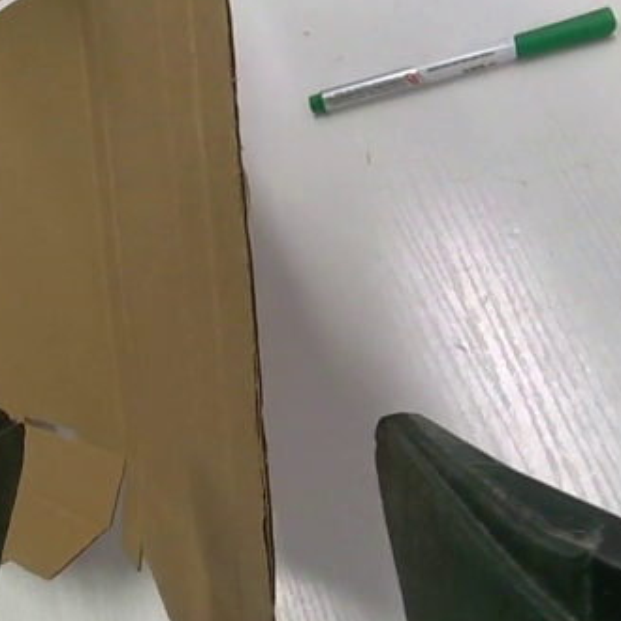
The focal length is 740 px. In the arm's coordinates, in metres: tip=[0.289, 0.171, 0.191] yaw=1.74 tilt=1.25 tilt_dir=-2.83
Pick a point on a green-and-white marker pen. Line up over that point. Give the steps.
Green-and-white marker pen: at (599, 23)
Where the gripper would land: (376, 519)
Offset right in the image ≈ 0.118 m
Offset up in the image ≈ 0.210 m
Image right, in the arm's axes = (cos(yaw), sin(yaw)) = (cos(1.74), sin(1.74)) = (-0.168, 0.986)
Image up, in the arm's axes = (-sin(yaw), cos(yaw)) = (-0.986, -0.168)
Move = offset right × image right + offset up × image up = 0.118 × (-0.168, 0.986) + 0.210 × (-0.986, -0.168) = (-0.227, 0.081) m
Goal = tip + move = (0.289, 0.171) + (-0.227, 0.081) = (0.062, 0.252) m
Length of the move = √((-0.227)² + 0.081²) = 0.241 m
Lined up to begin with (within 0.02 m)? 0.241 ≥ 0.02, so no
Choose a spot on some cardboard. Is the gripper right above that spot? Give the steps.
Cardboard: at (72, 117)
Where the gripper would land: (376, 519)
Offset right in the image ≈ -0.089 m
Offset up in the image ≈ 0.150 m
Image right, in the arm's axes = (cos(yaw), sin(yaw)) = (cos(1.74), sin(1.74)) = (-0.168, 0.986)
Image up, in the arm's axes = (-sin(yaw), cos(yaw)) = (-0.986, -0.168)
Move = offset right × image right + offset up × image up = -0.089 × (-0.168, 0.986) + 0.150 × (-0.986, -0.168) = (-0.133, -0.113) m
Goal = tip + move = (0.289, 0.171) + (-0.133, -0.113) = (0.156, 0.058) m
Length of the move = √((-0.133)² + (-0.113)²) = 0.175 m
Lined up (within 0.02 m)? 0.175 ≥ 0.02, so no
